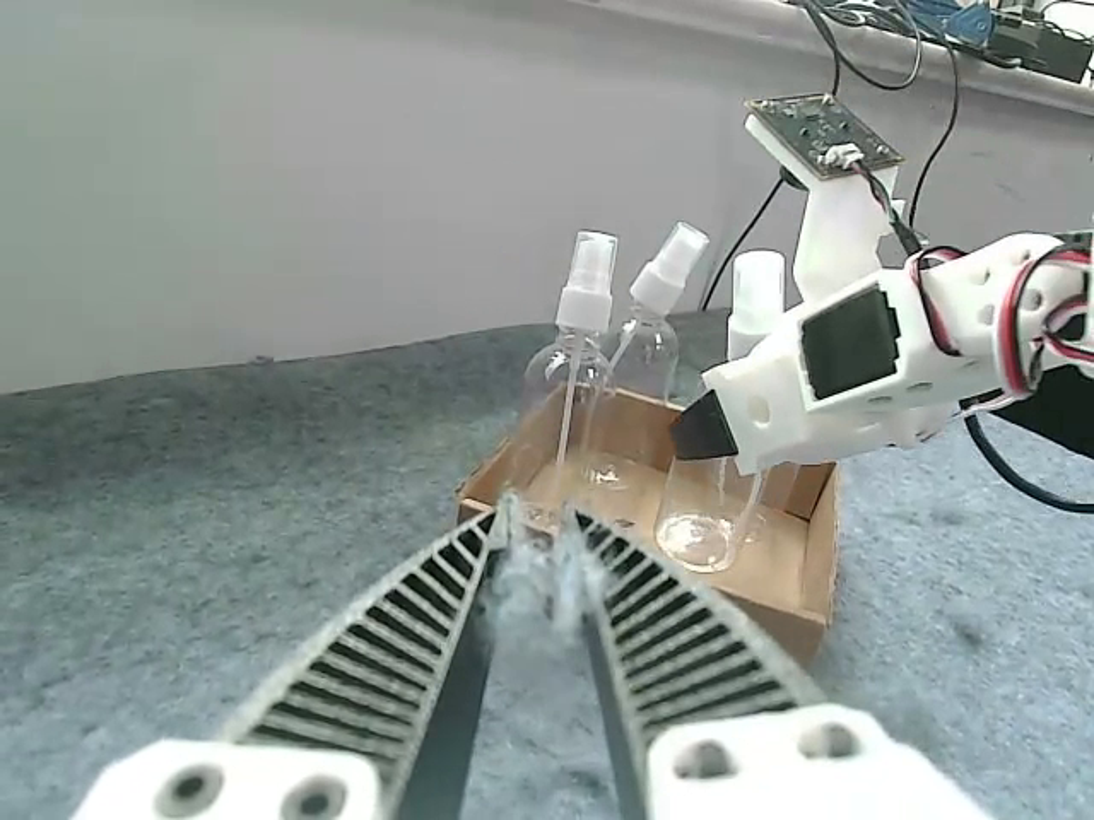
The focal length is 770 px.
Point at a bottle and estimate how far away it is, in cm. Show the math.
Position in the image: (568, 376)
Endpoints: (525, 374), (613, 386)
Size in pixels = sqrt((613 - 525)**2 + (386 - 374)**2) = 89 px
Actual size ~ 4.0 cm
Distance from the camera = focal length * actual size / size in pixels = 770 * 4.0 / 89 = 34.6 cm
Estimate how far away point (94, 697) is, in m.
0.26
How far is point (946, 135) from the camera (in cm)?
77.5
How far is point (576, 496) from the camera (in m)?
0.41
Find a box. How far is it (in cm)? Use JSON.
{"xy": [780, 579], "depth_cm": 37.5}
